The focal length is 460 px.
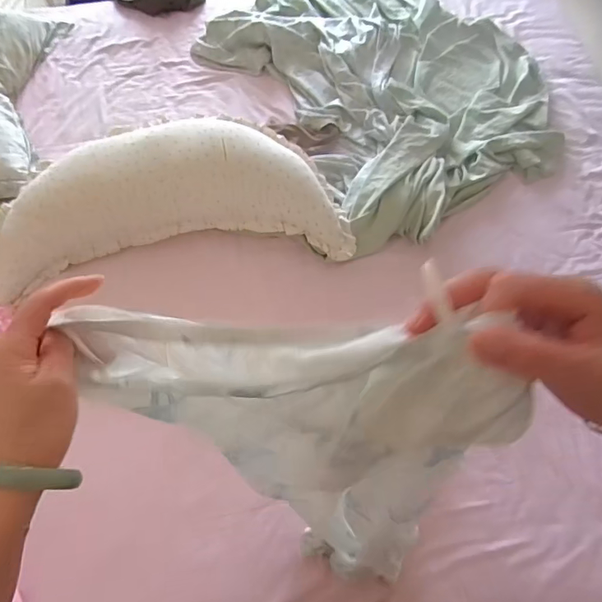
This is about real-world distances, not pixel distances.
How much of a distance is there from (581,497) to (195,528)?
0.70 m

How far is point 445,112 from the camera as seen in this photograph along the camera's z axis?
122.6cm

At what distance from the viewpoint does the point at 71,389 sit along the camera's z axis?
0.924 ft

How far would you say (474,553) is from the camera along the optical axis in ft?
2.73

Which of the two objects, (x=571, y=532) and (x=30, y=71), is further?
(x=30, y=71)

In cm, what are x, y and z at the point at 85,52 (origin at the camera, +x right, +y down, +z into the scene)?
(-62.7, -72.3, 133.2)

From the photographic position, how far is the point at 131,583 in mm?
778

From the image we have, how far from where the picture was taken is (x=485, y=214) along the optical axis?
42.48 inches

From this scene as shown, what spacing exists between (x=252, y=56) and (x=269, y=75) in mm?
72

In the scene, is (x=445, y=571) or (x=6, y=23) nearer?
(x=445, y=571)

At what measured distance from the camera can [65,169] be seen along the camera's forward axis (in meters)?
0.97

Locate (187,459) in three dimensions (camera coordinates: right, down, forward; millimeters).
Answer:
(-209, 291, 831)

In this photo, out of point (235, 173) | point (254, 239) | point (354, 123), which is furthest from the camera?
point (354, 123)

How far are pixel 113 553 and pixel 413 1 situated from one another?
1604 millimetres

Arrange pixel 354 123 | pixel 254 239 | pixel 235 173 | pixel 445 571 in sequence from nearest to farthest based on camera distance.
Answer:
pixel 445 571, pixel 235 173, pixel 254 239, pixel 354 123

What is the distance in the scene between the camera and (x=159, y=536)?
0.80m

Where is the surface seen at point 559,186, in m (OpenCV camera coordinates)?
(0.607, -0.270, 1.143)

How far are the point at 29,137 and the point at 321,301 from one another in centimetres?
88.9

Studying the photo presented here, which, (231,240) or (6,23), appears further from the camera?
(6,23)

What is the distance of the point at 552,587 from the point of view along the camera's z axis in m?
0.84

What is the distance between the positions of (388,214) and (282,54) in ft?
1.95

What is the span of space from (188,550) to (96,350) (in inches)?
24.42

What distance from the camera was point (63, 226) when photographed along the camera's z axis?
0.99 meters
